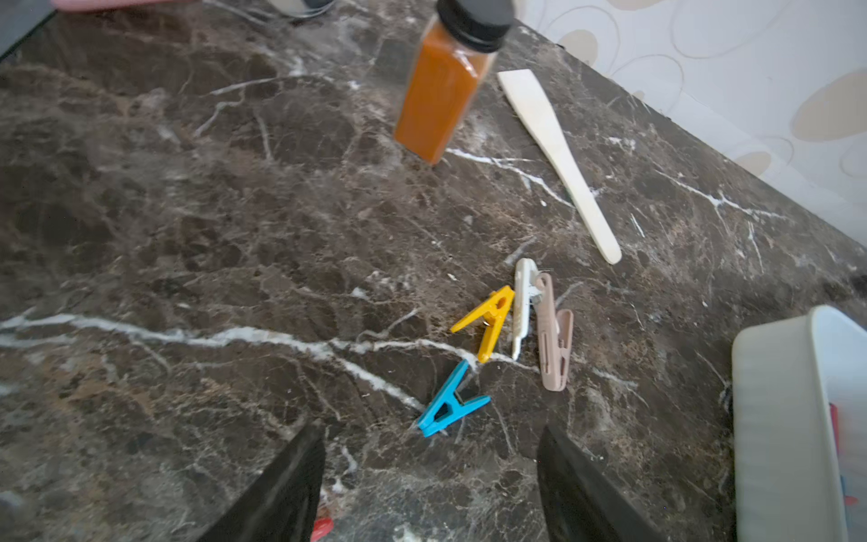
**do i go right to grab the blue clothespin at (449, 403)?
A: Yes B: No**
A

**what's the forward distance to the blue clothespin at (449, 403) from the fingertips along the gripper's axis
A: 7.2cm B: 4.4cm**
A

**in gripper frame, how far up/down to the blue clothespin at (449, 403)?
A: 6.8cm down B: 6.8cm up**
A

